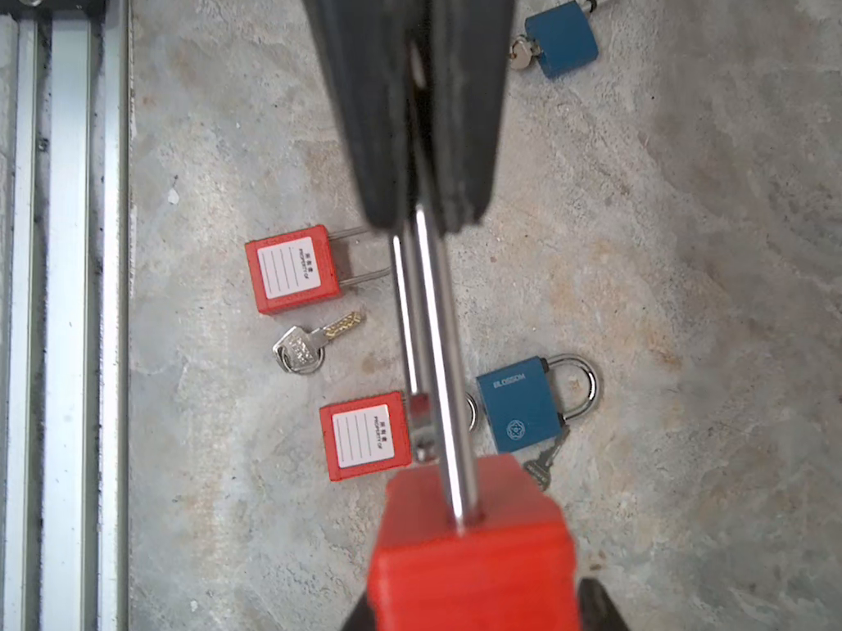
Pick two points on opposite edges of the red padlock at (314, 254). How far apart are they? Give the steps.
True span ≈ 3.9 cm
Opposite edges: (308, 228), (326, 298)
Span in pixels = √((326 - 308)² + (298 - 228)²) = 72 px
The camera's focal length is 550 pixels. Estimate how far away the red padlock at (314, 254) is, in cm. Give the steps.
Depth = focal length · true span / span in pixels = 550 · 3.9 / 72 = 29.8 cm
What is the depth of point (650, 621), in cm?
32.5
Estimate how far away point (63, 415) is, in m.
0.31
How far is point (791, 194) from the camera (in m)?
0.36
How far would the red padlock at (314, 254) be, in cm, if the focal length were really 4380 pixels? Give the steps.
Depth = focal length · true span / span in pixels = 4380 · 3.9 / 72 = 237.2 cm
